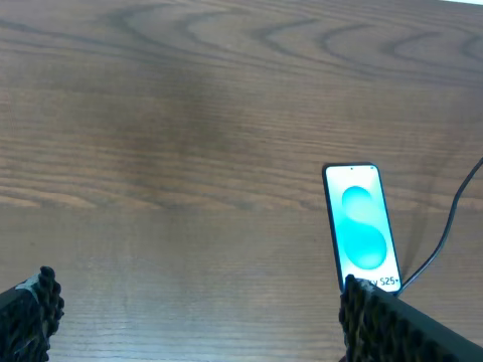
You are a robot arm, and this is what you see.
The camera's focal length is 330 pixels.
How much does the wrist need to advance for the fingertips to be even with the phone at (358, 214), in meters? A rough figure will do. 0.27 meters
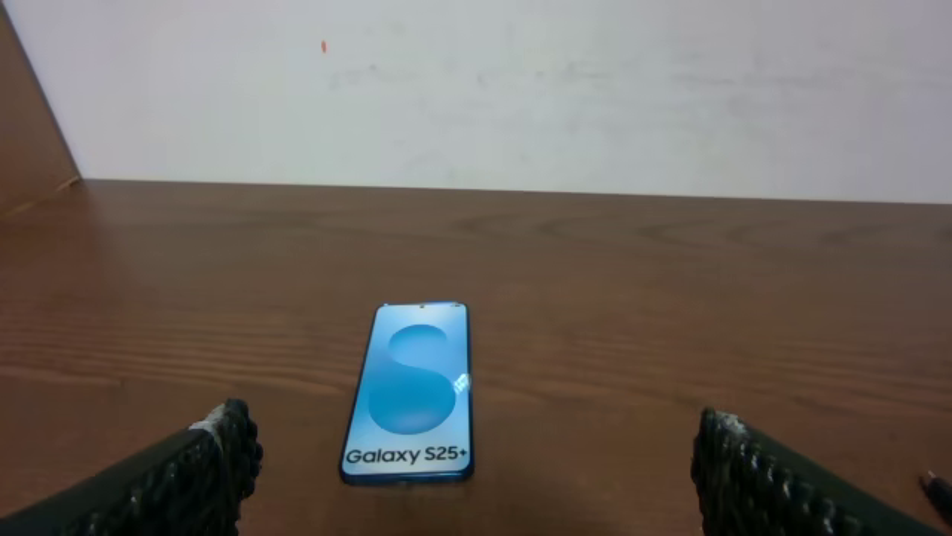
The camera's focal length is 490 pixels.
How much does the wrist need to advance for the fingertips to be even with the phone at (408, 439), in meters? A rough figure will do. 0.14 meters
